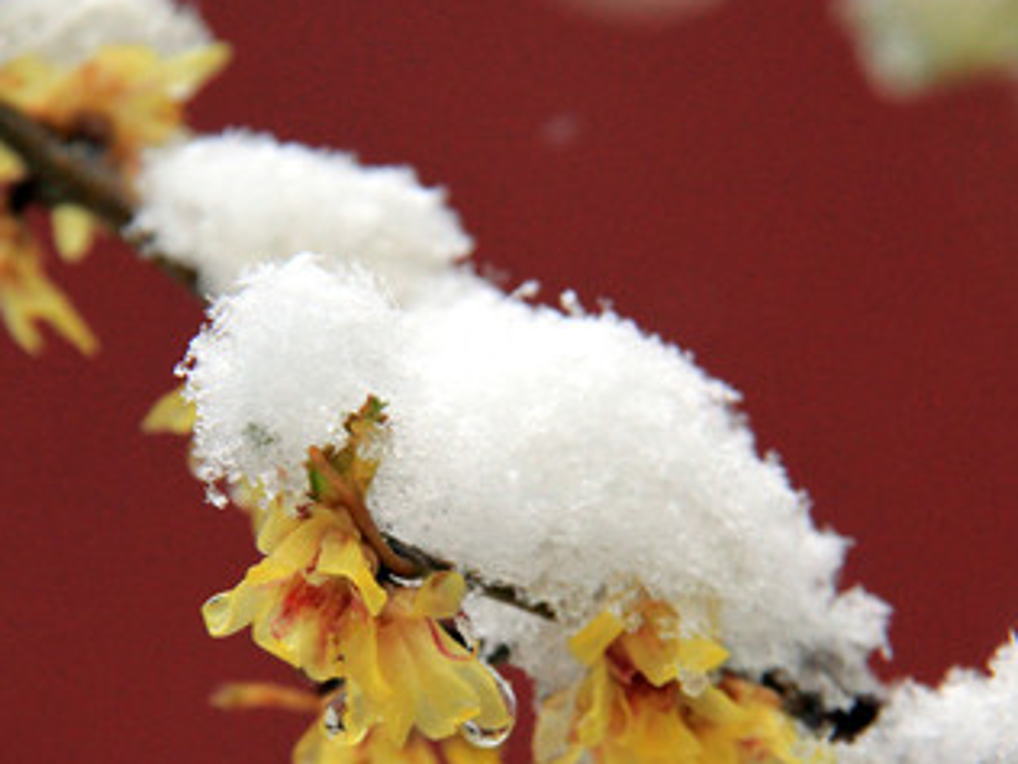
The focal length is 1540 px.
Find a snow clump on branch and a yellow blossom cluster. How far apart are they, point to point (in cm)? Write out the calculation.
Snow clump on branch: at (533, 462), depth ≈ 16.3 cm
Yellow blossom cluster: at (368, 652), depth ≈ 15.1 cm
Difference across the image ≈ 2.5 cm
Depth difference = 16.3 − 15.1 = 1.2 cm
Straight-line distance = √(difference across the image² + depth difference²) = √(2.5² + 1.2²) = 2.8 cm
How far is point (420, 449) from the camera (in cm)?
15.8
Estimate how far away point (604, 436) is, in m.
0.165
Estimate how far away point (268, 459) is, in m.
0.146
